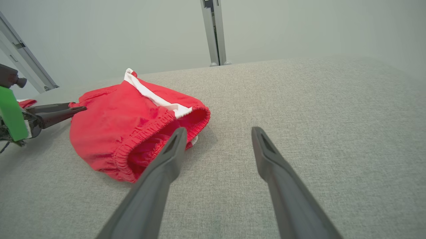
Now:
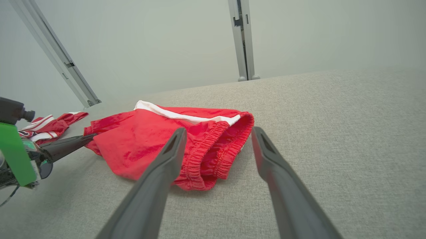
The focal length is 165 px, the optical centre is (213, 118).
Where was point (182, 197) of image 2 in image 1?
[123, 192]
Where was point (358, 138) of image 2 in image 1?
[309, 125]
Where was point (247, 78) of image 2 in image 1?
[219, 64]
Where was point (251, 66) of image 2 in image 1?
[223, 52]
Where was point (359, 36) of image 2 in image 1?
[326, 26]
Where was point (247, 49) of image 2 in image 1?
[218, 33]
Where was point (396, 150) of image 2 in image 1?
[343, 137]
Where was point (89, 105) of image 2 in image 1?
[45, 90]
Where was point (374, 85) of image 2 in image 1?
[332, 73]
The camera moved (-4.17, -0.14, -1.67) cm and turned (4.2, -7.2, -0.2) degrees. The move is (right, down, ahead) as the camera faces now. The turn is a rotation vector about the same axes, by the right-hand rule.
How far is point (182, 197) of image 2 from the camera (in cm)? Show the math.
Match in image 1: (123, 192)
Lens distortion: small
Without the rotation = (123, 192) rotated by (-4.2, 7.2, 0.2) degrees = (145, 202)
Parallax in x = 145 - 182 = -37 px
Pixels from centre = 145 - 213 = -68 px
Depth = (focal length × move right - pixels from centre × move ahead) / parallax = (165 × (-4.17) - (-68) × (-1.67)) / (-37) = (-688.05 - 113.56) / (-37) = -801.61 / (-37) = 21.7 cm
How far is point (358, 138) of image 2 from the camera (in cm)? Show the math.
Match in image 1: (309, 125)
Lens distortion: too large to triangulate
Depth by eye ≈ 22.0 cm
